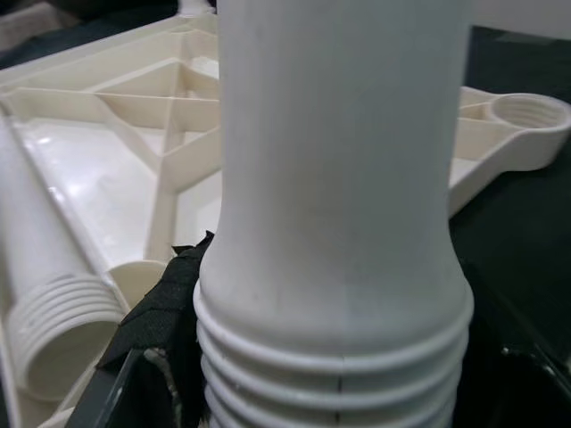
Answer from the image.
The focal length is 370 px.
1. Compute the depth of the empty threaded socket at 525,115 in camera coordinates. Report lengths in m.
It's 0.275 meters away.
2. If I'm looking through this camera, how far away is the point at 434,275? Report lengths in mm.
Close to 59 millimeters.
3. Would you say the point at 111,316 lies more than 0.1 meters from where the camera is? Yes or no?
Yes
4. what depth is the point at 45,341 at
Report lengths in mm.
The depth is 147 millimeters.
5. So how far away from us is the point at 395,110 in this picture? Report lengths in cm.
It's roughly 5.3 centimeters from the lens.
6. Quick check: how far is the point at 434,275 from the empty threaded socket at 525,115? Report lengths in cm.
About 27.9 centimeters, straight-line.
